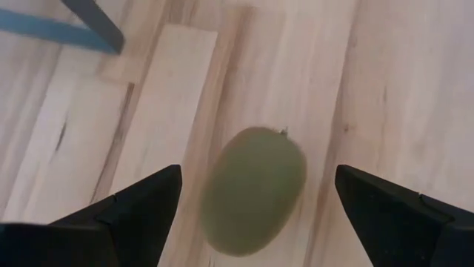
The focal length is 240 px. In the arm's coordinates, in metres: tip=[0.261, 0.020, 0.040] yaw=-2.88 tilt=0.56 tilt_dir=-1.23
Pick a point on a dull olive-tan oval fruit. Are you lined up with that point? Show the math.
Dull olive-tan oval fruit: pixel (261, 212)
Spot straight below the gripper: (259, 179)
Gap right in the picture ≈ 0.001 m
Gap up in the picture ≈ -0.017 m
Picture right, in the arm's axes = (cos(yaw), sin(yaw)) = (cos(-2.88), sin(-2.88)) = (-0.966, -0.259)
Picture up, in the arm's axes = (-sin(yaw), cos(yaw)) = (0.259, -0.966)
Move = gap right × picture right + gap up × picture up = 0.001 × (-0.966, -0.259) + (-0.017) × (0.259, -0.966) = (-0.005, 0.016) m
New position = tip + move = (0.261, 0.020) + (-0.005, 0.016) = (0.256, 0.036) m
Distance to move = √((-0.005)² + 0.016²) = 0.017 m
Lined up (within 0.02 m)? 0.017 < 0.02, so yes
